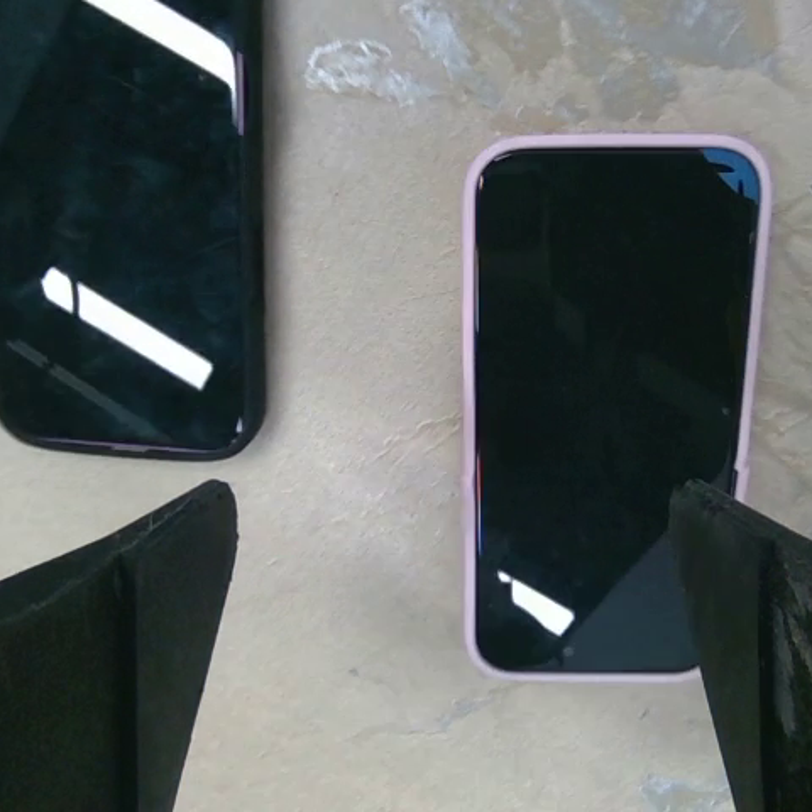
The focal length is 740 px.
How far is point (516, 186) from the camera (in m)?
0.177
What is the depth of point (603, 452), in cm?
19.5
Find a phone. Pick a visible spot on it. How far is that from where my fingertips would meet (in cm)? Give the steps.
Where the fingertips would meet: at (452, 493), depth ≈ 15.0 cm
Phone: at (609, 373), depth ≈ 19.0 cm
Ahead = object depth - fingertip depth = 19.0 - 15.0 = 4.0 cm
Right of the fingertips ≈ 4.0 cm
Down from the fingertips ≈ -2.7 cm
Straight-line distance = √(ahead² + right² + down²) = √(4.0² + 4.0² + (-2.7)²) = 6.3 cm
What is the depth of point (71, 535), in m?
0.222
